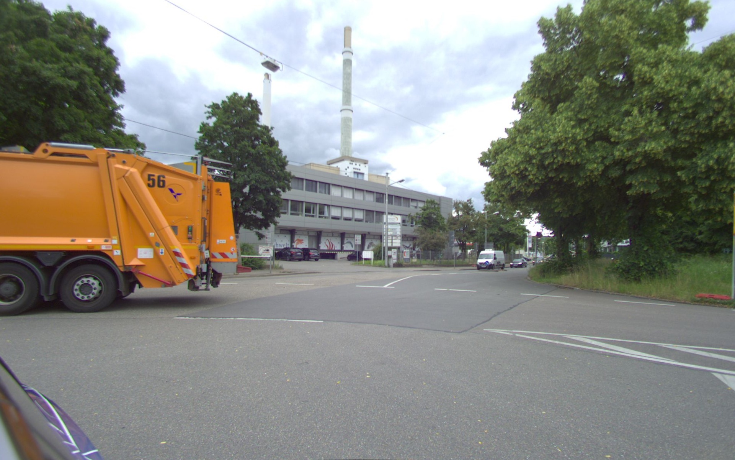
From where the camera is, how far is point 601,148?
49.5 feet

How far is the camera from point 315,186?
5496 cm

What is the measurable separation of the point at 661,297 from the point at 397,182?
25.6 m

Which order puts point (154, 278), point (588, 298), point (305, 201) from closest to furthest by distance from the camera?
1. point (154, 278)
2. point (588, 298)
3. point (305, 201)

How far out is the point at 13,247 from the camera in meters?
7.42

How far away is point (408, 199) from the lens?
230 ft

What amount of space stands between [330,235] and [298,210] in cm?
857

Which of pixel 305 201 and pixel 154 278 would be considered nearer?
pixel 154 278

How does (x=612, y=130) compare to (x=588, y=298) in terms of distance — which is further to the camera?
(x=612, y=130)

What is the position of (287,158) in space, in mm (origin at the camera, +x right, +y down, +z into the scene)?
(-5352, -4910, 27548)

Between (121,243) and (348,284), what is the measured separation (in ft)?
29.3

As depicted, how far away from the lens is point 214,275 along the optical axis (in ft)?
28.5

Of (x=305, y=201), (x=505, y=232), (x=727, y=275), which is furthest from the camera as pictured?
(x=505, y=232)

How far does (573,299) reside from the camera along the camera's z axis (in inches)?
471

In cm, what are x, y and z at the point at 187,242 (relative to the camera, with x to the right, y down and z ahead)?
(-385, 30, 845)

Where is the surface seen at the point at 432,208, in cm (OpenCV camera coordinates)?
(956, -259, 5152)

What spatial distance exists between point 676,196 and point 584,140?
4343 millimetres

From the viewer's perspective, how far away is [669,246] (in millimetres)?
15847

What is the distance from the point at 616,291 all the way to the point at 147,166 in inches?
655

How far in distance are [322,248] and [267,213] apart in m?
32.9

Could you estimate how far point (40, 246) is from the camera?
7549mm

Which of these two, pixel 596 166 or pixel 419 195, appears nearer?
pixel 596 166

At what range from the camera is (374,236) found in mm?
67616
